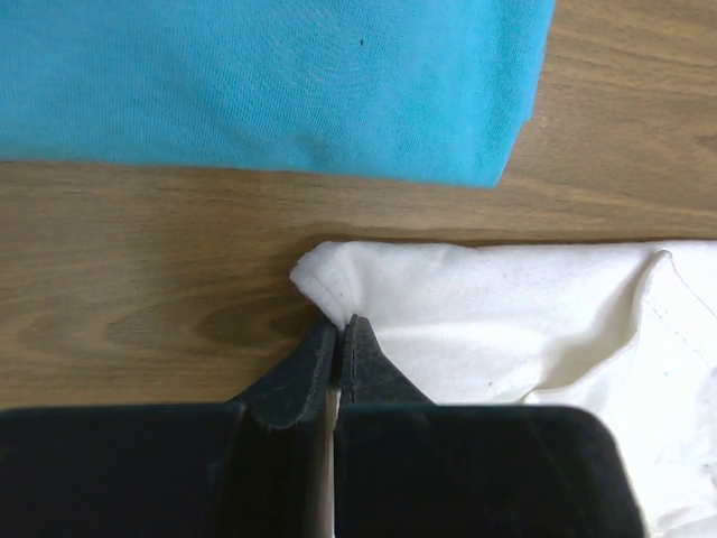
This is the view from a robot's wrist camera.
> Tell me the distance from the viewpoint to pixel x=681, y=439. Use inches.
Its depth is about 9.1 in.
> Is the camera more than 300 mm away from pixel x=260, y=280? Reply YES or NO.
NO
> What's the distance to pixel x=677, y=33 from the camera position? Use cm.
The camera is 15.2 cm from pixel x=677, y=33.
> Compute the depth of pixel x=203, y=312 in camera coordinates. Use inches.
5.4 in or so.
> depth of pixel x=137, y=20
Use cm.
About 8.6 cm from the camera.
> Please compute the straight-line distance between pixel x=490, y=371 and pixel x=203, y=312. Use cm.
The distance is about 11.1 cm.
